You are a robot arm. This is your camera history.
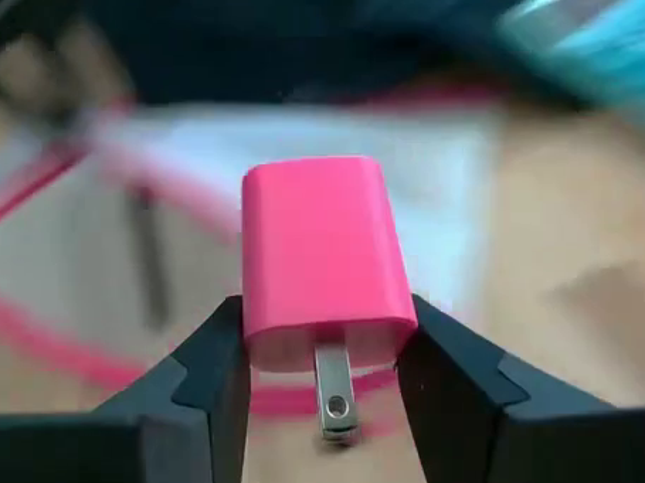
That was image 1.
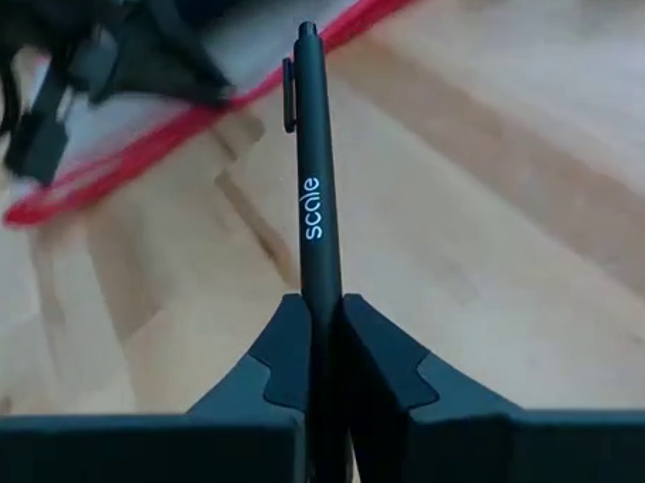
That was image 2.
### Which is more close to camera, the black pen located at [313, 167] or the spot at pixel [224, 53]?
black pen located at [313, 167]

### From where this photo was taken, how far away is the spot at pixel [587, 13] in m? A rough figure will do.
0.21

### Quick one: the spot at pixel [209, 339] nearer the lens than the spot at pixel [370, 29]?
yes

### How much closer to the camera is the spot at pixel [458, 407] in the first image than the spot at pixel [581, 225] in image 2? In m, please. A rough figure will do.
0.09

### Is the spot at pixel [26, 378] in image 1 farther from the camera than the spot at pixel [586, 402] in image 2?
yes

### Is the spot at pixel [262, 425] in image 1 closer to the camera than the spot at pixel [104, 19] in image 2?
no

